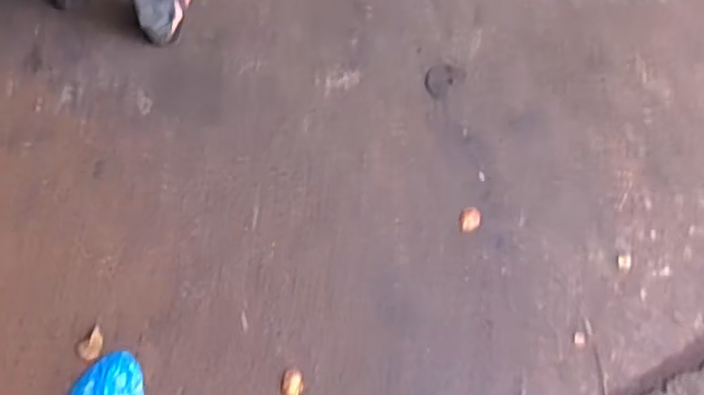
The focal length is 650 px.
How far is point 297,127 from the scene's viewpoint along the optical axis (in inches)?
67.95

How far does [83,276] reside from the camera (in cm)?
145.5

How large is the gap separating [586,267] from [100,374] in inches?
45.96

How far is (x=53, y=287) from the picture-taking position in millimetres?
1431

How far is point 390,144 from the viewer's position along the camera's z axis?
5.664 ft

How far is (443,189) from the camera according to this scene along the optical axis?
1.690 metres

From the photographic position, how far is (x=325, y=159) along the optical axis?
1685 millimetres

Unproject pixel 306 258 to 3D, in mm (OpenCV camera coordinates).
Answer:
(-109, 147, 1554)

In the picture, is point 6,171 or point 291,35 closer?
point 6,171

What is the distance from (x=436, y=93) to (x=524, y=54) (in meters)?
0.304

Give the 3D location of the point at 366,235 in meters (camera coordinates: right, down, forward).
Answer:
(0.033, 0.095, 1.593)

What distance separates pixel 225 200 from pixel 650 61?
51.09 inches

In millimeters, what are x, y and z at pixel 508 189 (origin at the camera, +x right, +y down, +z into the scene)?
(401, -20, 1719)

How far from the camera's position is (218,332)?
4.734 ft

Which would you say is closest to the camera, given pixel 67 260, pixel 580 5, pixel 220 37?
pixel 67 260

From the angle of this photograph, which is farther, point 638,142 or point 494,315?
point 638,142

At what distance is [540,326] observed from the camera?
155.4cm

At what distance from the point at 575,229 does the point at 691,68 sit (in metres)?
0.684

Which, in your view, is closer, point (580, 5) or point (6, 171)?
point (6, 171)

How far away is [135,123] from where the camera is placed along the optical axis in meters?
1.656

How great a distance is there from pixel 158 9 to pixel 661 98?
4.599ft

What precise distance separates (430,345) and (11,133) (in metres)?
1.144

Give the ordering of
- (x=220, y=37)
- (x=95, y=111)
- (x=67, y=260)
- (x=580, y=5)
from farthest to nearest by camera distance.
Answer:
(x=580, y=5) > (x=220, y=37) > (x=95, y=111) > (x=67, y=260)
